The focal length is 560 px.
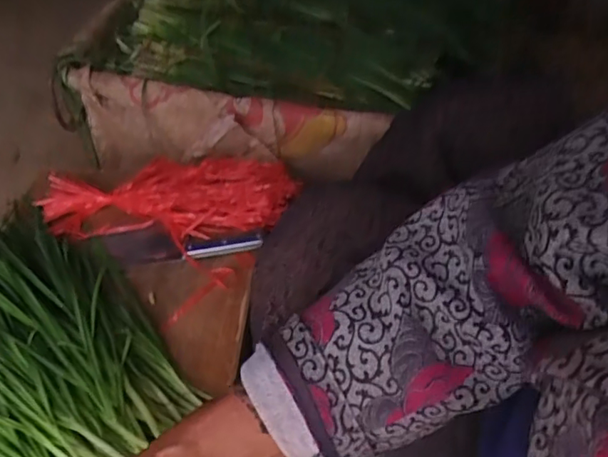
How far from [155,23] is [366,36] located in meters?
0.341

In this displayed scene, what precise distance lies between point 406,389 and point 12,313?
1.531 feet

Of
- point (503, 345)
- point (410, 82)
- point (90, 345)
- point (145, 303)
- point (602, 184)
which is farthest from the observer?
point (410, 82)

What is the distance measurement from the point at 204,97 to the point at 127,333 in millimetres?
369

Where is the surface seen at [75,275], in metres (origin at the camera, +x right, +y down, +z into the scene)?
(-0.273, 0.056, 0.670)

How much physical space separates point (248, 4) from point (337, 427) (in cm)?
67.2

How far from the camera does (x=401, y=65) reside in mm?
790

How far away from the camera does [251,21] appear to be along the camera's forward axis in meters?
0.830

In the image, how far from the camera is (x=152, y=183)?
2.626 ft

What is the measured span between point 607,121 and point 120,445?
0.477 meters

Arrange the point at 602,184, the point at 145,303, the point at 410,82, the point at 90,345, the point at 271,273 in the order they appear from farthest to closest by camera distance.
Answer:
the point at 410,82 > the point at 145,303 > the point at 90,345 > the point at 271,273 > the point at 602,184

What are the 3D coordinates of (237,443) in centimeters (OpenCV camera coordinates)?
(-3.8, 12.4, 32.5)

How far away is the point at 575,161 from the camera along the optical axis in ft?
1.012

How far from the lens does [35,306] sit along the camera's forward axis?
24.29 inches

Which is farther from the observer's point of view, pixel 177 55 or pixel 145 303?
pixel 177 55

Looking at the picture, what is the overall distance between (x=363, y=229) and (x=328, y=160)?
39.4cm

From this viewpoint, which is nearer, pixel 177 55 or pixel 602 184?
pixel 602 184

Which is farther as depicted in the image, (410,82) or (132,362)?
(410,82)

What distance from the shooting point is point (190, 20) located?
85.2cm

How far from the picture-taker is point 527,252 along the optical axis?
32.2cm

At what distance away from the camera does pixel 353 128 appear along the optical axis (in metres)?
0.782

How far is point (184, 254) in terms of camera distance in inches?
28.05

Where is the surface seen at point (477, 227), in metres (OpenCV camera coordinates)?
(0.105, -0.001, 0.336)
